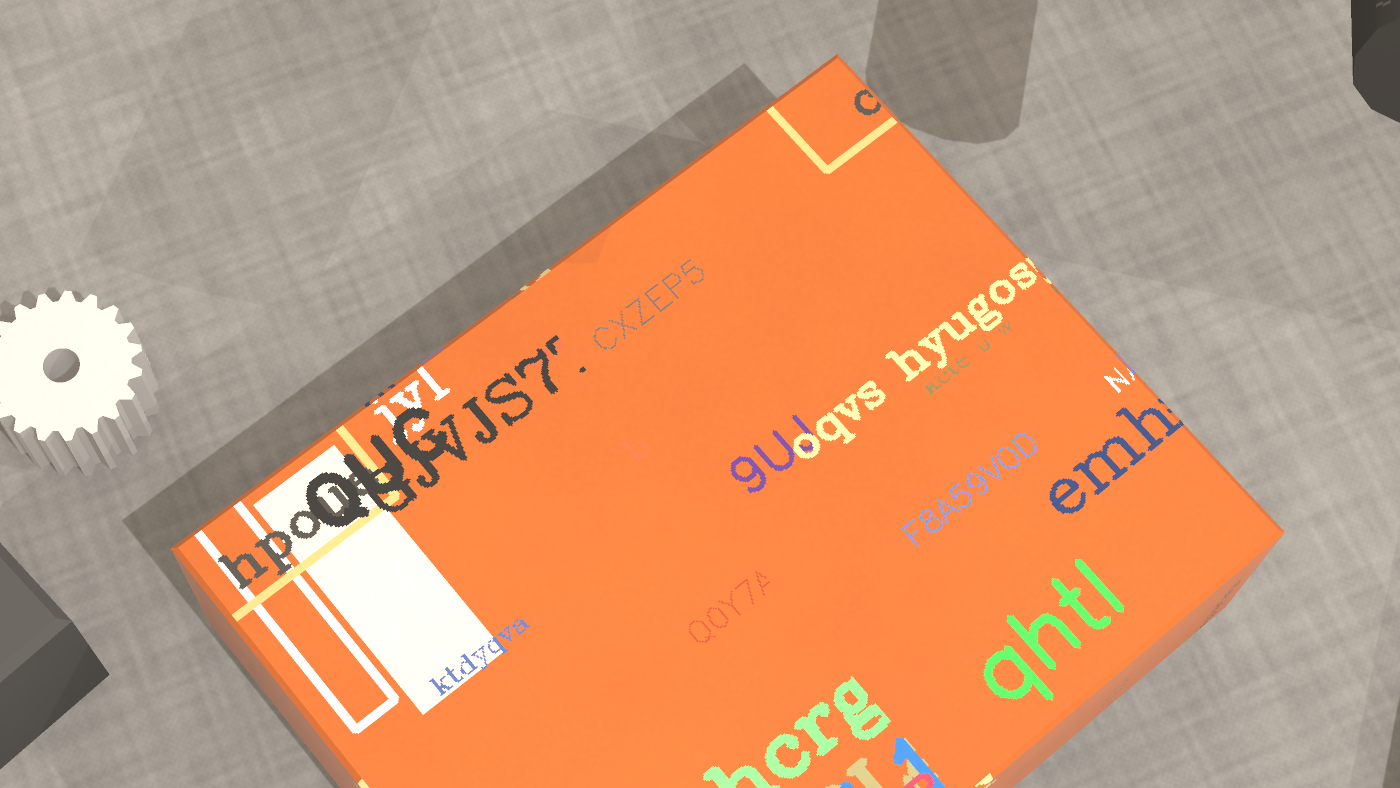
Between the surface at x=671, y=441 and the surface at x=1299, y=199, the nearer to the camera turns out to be the surface at x=671, y=441.
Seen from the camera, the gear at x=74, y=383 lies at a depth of 0.39 m.
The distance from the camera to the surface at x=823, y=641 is 0.36 m.
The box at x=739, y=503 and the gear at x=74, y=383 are 0.10 m apart.
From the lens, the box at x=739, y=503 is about 0.37 m away.
